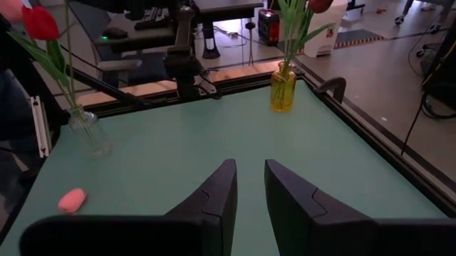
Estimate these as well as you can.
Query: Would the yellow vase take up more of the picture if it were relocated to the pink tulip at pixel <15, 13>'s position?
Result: yes
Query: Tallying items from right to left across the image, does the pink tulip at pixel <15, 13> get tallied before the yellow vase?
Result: no
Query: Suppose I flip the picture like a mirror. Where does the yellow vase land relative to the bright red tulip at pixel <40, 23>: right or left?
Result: left
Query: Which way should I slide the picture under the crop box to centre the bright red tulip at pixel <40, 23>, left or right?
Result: right
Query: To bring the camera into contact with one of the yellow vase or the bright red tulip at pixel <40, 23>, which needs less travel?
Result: the bright red tulip
